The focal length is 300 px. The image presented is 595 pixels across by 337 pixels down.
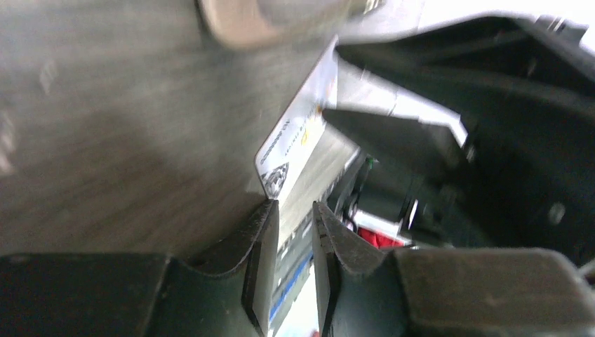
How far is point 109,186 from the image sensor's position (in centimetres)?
6.3

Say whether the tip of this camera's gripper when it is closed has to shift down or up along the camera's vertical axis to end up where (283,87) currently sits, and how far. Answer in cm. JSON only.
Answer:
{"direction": "up", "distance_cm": 5.2}

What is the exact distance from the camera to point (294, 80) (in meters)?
0.13

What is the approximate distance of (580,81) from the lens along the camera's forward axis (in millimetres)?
96

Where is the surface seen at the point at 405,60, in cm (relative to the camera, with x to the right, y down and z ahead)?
(4.7, -4.8, 13.3)

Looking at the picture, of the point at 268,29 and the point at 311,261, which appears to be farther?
the point at 311,261

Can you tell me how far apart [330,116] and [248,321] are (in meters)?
0.12

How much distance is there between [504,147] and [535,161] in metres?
0.04

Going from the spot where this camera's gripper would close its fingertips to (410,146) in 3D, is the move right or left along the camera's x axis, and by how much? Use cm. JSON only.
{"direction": "right", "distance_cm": 6.2}

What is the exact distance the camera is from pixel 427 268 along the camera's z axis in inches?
1.28

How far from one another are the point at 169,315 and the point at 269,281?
0.09 meters

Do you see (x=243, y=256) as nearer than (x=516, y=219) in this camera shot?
Yes

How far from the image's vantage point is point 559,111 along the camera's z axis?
8.8cm

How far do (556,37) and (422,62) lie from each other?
0.05 meters

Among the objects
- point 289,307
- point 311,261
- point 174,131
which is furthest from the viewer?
point 311,261

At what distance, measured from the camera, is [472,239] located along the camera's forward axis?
0.416 ft

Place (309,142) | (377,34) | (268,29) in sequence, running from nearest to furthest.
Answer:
(268,29)
(309,142)
(377,34)

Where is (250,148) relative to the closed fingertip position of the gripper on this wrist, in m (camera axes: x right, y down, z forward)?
(-0.015, -0.026, -0.034)

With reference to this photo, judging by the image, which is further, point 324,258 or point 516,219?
point 516,219

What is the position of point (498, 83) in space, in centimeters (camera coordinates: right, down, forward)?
(6.9, -3.0, 10.3)

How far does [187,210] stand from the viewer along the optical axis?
3.61 inches

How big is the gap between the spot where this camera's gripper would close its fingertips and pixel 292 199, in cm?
4.0

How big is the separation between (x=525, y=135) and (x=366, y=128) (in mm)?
79

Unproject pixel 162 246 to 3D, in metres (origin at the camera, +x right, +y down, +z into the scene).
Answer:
(-0.039, 0.022, 0.086)

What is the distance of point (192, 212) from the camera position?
95mm

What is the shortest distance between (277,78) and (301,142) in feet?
0.18

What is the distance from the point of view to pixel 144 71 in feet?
0.20
